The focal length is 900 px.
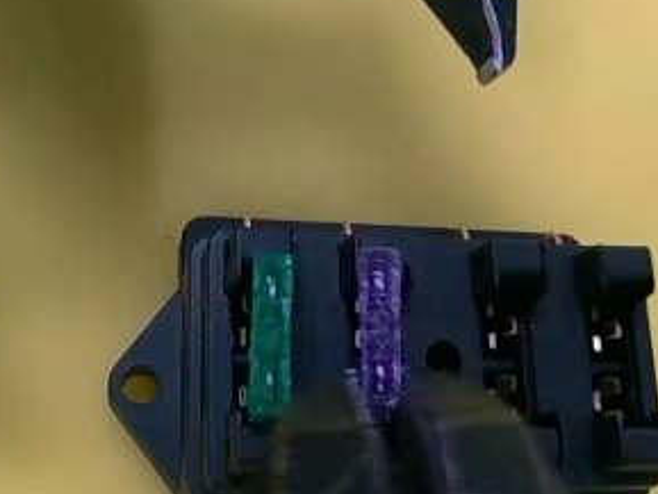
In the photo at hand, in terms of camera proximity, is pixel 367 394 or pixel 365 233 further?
pixel 365 233

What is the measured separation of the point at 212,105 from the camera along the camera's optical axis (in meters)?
0.156

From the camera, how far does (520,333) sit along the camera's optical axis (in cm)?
13.1

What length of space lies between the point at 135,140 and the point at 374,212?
1.65 inches

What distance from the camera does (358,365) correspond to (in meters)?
0.120

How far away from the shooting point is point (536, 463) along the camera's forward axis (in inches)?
2.95

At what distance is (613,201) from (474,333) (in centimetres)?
5.4

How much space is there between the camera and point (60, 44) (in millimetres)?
152

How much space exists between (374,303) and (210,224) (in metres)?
0.035

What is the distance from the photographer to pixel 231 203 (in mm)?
151

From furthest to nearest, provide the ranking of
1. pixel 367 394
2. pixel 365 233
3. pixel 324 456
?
pixel 365 233 > pixel 367 394 > pixel 324 456

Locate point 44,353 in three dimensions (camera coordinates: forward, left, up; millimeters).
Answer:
(135, 43, -16)

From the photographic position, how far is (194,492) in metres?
0.118

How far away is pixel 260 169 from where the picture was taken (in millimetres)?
154

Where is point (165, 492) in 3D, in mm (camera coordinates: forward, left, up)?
(132, 24, -37)

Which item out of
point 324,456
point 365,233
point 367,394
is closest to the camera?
point 324,456

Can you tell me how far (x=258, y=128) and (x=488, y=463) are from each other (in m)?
0.094

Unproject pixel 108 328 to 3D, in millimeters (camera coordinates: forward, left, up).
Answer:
(138, 34, -13)

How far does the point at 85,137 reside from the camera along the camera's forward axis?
0.148 meters

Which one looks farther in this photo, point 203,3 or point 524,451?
point 203,3

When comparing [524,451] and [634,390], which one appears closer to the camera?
[524,451]
